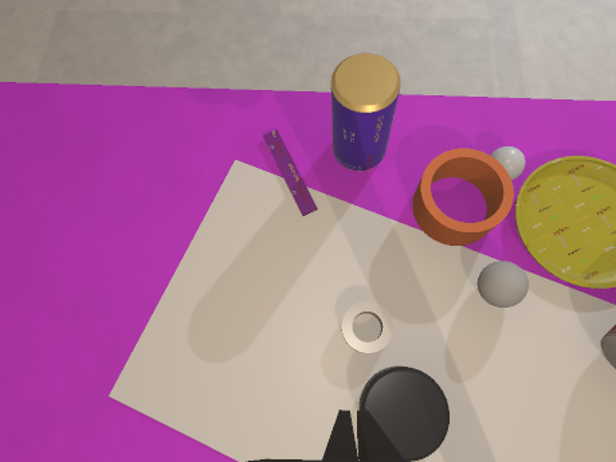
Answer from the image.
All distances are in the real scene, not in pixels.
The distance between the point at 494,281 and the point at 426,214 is 9.7 centimeters.
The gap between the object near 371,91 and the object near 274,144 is 4.8 centimeters.
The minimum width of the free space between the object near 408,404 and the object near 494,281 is 10.0 centimeters.
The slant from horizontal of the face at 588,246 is 0 degrees.
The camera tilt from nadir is 19 degrees.
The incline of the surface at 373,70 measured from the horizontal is 0 degrees.
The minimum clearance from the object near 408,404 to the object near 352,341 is 1.9 centimeters.
